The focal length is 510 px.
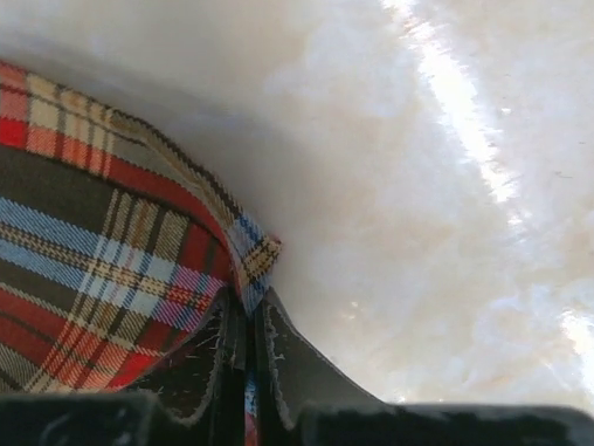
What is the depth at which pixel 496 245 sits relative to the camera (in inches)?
5.71

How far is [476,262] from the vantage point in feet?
0.48

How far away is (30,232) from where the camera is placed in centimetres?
14.0

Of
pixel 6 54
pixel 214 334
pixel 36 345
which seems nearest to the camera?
pixel 214 334

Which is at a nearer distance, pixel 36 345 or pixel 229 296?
pixel 229 296

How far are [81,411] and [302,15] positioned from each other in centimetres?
11.5

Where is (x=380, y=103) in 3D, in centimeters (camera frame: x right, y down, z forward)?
(2.1, -3.1, 13.3)

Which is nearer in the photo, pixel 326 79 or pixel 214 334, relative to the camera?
pixel 214 334

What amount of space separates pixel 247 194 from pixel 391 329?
5.9 centimetres

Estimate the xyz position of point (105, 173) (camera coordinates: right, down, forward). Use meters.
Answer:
(-0.052, -0.013, 0.135)

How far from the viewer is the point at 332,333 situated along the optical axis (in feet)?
0.50

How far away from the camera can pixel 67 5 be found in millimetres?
125

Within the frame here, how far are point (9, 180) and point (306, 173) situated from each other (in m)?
0.08

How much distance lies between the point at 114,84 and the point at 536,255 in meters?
0.12

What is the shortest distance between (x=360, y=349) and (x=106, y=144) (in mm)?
95

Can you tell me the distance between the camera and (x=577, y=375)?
0.16m

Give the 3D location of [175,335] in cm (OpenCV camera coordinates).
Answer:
(-3.6, 3.4, 14.9)

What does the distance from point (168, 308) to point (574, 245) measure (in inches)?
4.58

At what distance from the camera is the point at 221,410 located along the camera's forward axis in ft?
0.21

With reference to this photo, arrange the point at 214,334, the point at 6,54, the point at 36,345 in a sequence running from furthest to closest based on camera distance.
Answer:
1. the point at 36,345
2. the point at 6,54
3. the point at 214,334

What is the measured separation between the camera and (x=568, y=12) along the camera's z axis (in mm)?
126

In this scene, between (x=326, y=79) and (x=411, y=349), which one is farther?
(x=411, y=349)

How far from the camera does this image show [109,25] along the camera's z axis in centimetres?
12.6
